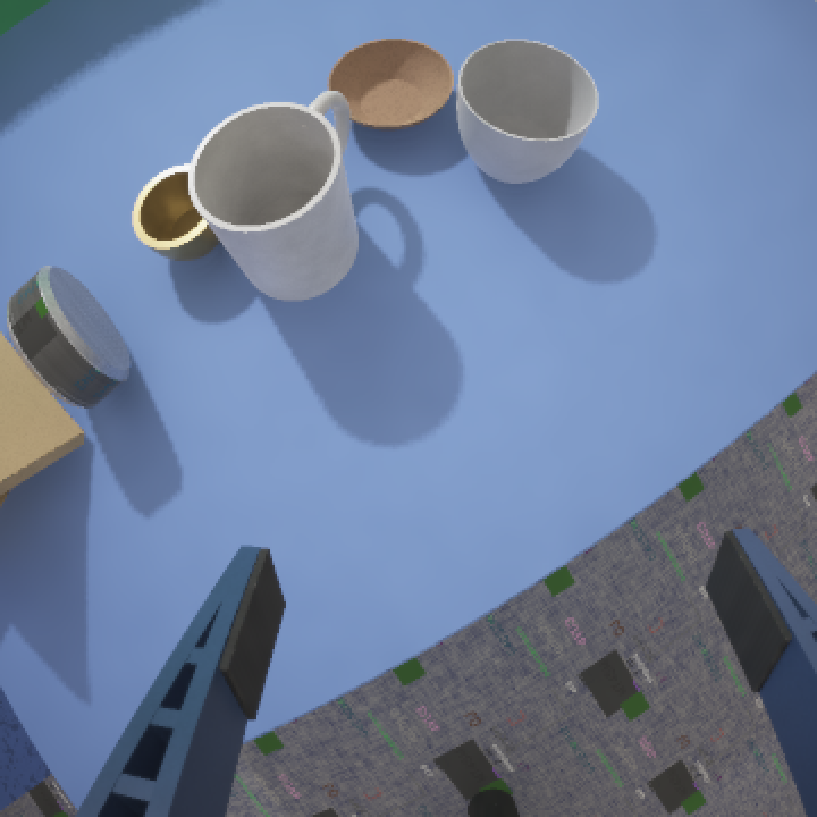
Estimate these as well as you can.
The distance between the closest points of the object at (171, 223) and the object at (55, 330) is 5 cm.
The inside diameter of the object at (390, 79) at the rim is 8 cm.
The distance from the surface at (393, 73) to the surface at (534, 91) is 10 cm.
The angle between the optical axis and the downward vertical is 9 deg.
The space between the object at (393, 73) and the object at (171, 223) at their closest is 9 cm.
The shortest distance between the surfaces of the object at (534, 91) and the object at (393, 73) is 1 cm.
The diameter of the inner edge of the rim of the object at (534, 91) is 8 cm.
